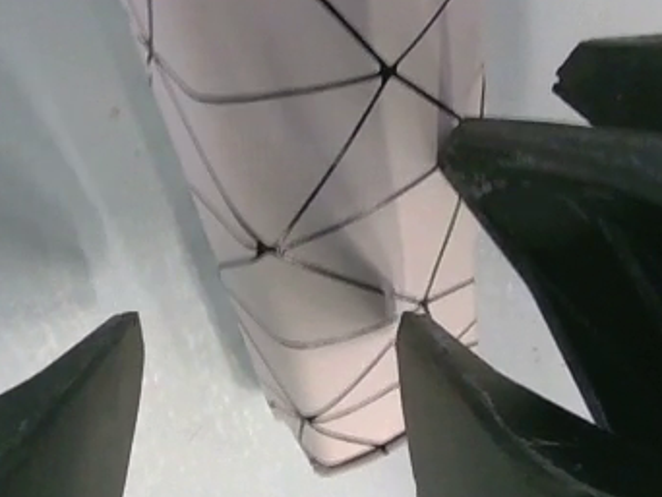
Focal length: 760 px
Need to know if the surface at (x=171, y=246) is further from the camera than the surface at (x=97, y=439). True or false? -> true
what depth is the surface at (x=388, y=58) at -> 0.120 m
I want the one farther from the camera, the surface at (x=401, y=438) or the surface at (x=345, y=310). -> the surface at (x=401, y=438)
